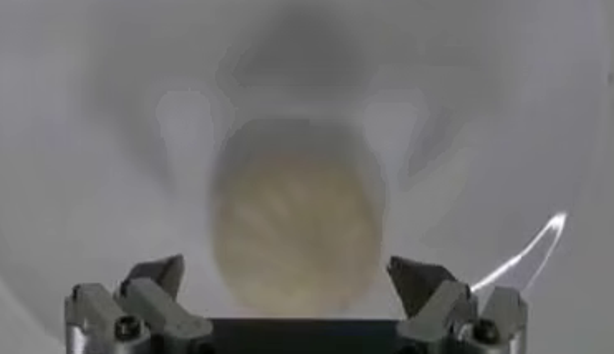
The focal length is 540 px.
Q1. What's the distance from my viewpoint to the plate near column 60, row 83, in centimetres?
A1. 24.5 centimetres.

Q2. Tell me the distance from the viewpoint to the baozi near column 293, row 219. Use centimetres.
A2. It's roughly 26.9 centimetres from the lens.

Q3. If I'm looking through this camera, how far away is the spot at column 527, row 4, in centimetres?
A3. Depth: 27.5 centimetres.

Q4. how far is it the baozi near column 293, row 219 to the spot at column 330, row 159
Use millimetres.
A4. ~35 millimetres

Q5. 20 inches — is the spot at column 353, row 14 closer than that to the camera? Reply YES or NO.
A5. YES

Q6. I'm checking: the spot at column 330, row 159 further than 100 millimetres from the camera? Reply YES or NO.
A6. YES

